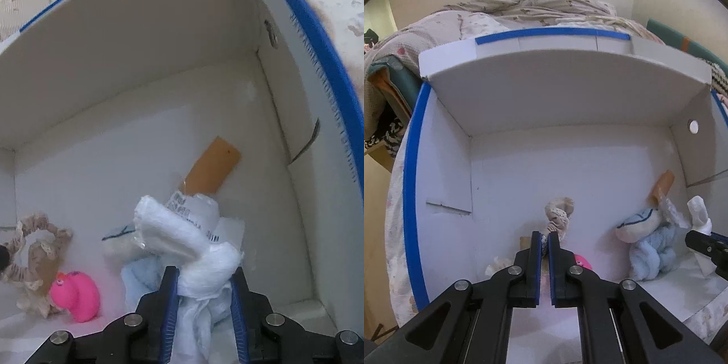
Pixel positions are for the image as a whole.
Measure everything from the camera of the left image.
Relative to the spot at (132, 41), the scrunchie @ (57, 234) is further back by 5.5 centimetres.
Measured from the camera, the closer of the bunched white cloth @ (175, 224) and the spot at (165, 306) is the spot at (165, 306).
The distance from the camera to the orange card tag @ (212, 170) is 18.0 centimetres.
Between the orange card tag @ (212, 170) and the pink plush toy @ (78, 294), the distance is 16.1 centimetres.
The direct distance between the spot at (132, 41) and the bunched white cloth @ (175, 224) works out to 14.8 centimetres.
